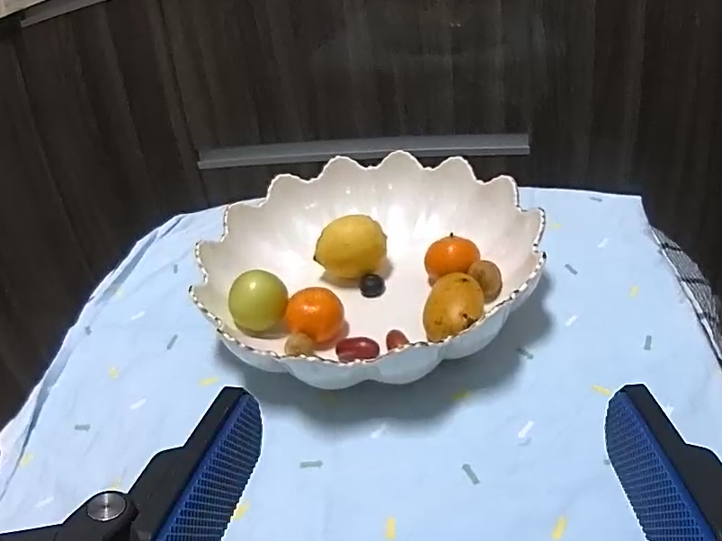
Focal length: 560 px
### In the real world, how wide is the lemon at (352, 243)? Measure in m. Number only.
0.060

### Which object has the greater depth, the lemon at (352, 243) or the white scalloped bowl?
white scalloped bowl

